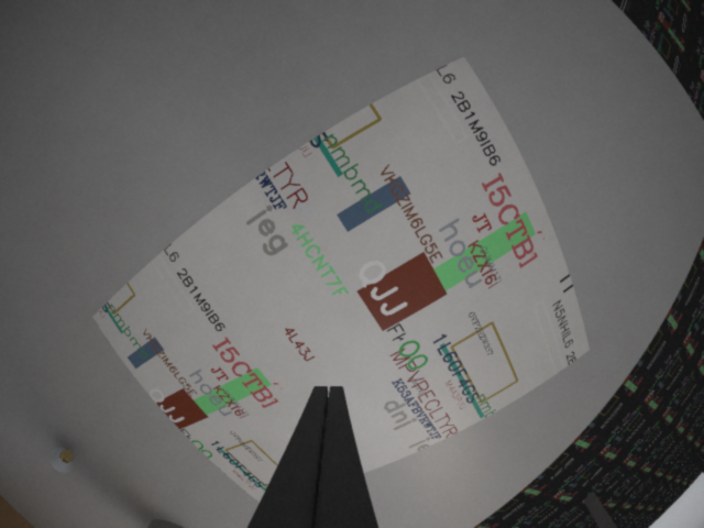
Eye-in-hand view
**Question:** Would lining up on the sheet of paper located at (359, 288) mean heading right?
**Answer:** yes

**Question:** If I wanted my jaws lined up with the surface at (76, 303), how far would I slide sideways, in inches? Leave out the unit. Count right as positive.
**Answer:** -7.9

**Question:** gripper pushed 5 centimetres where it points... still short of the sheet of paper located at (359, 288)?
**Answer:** yes

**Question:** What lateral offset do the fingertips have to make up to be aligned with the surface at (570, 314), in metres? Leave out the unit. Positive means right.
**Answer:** +0.151

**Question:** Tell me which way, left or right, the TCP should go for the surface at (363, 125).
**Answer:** right

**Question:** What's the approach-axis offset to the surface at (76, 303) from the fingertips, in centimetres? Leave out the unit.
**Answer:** 7.2

